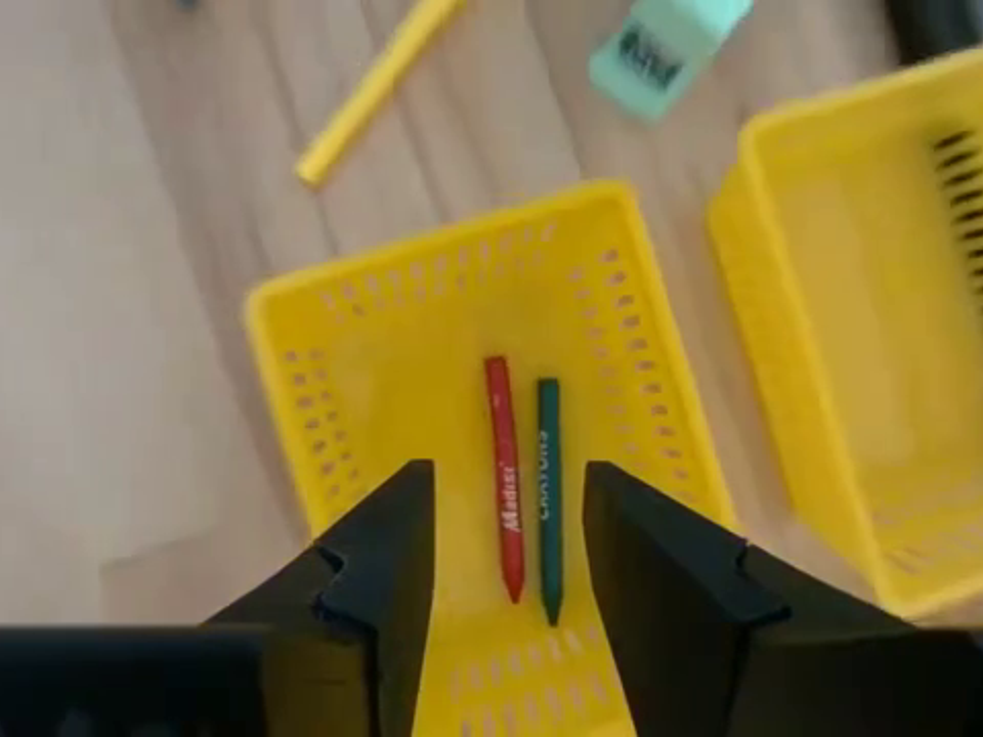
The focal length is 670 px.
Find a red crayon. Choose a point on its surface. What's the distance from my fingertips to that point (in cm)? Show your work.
Where the fingertips would meet: pixel (520, 487), depth ≈ 10.9 cm
Red crayon: pixel (504, 502), depth ≈ 23.2 cm
Forward = object depth - fingertip depth = 23.2 - 10.9 = 12.3 cm
Right of the fingertips ≈ 0.6 cm
Down from the fingertips ≈ 2.6 cm
Distance = √(forward² + right² + down²) = √(12.3² + 0.6² + 2.6²) = 12.6 cm
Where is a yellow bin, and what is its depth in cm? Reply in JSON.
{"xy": [359, 349], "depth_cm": 23.4}
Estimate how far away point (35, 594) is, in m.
0.23
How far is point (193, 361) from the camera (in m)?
0.23
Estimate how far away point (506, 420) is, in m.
0.23
